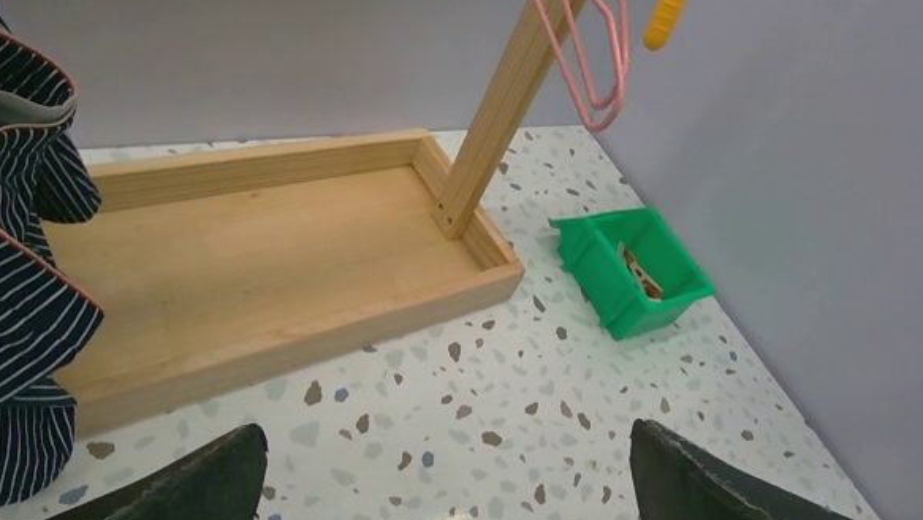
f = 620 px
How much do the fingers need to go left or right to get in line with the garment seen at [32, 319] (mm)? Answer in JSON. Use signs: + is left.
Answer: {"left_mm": 200}
